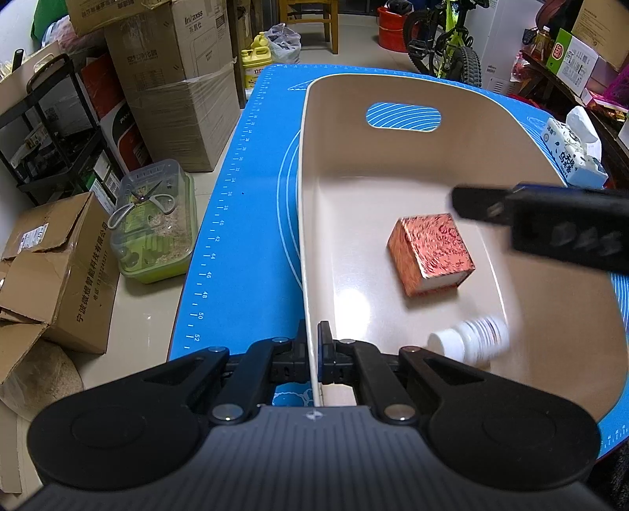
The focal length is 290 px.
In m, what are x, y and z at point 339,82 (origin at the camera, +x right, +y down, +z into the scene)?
(0.021, -0.159, 0.235)

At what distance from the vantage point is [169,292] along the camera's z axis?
2.432 feet

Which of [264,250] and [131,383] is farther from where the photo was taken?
[264,250]

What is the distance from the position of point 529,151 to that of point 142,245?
0.810 meters

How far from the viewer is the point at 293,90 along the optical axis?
43.5 cm

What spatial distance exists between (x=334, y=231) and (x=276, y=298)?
3.46 inches

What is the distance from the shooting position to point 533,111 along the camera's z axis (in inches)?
18.95

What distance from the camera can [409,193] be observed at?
12.30 inches

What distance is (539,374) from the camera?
0.181 m

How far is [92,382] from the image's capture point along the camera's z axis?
58.4 cm

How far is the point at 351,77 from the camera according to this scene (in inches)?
9.19

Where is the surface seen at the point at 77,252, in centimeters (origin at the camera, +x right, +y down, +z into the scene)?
(-59.6, -1.0, 55.4)

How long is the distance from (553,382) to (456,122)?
27.0 centimetres

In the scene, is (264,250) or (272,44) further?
(272,44)

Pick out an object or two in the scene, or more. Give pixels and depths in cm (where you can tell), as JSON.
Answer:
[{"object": "blue mat", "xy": [243, 220], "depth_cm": 28.6}, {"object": "beige plastic bin", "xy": [304, 196]}, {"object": "shiny red patterned box", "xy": [430, 253], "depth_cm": 22.3}, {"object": "white bottle", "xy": [467, 339], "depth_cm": 19.1}]

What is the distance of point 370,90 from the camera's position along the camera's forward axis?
0.246 metres

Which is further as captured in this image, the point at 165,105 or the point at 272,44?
the point at 272,44

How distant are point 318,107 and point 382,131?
79 mm
